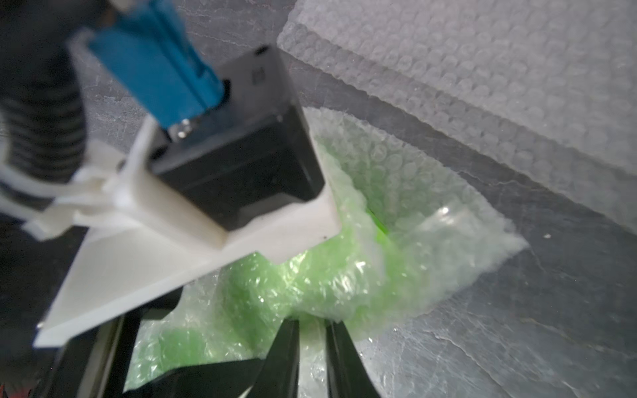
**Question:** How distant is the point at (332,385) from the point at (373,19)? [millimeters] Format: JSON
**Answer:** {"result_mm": 203}

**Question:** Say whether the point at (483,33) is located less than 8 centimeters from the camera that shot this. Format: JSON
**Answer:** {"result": false}

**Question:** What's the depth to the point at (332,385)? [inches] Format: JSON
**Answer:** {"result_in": 2.7}

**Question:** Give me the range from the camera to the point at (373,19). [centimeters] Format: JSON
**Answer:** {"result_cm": 16.3}

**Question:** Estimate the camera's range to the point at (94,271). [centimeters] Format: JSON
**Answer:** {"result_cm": 6.5}

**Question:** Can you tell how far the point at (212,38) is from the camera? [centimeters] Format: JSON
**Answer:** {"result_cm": 21.8}

